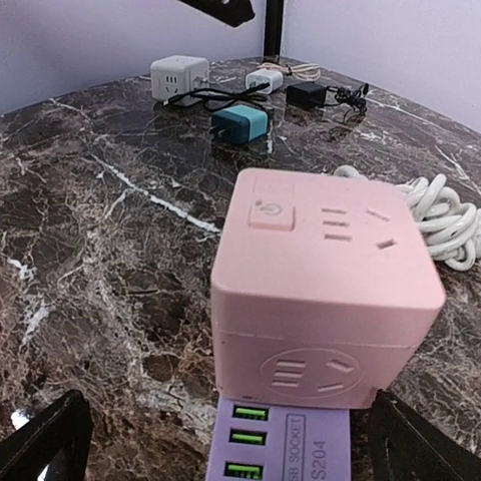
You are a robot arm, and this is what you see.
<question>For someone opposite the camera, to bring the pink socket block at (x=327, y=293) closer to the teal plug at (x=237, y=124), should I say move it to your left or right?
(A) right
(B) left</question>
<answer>(A)</answer>
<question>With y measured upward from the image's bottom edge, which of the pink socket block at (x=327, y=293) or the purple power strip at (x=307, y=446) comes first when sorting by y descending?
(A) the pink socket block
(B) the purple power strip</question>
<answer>(A)</answer>
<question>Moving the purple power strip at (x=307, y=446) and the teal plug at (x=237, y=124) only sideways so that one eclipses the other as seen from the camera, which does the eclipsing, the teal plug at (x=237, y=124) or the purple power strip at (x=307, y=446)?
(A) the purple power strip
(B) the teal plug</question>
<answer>(A)</answer>
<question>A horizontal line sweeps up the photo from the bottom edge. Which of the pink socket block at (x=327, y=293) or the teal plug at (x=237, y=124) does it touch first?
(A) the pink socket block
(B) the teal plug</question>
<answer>(A)</answer>
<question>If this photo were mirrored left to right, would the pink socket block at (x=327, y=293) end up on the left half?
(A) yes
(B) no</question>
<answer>(A)</answer>
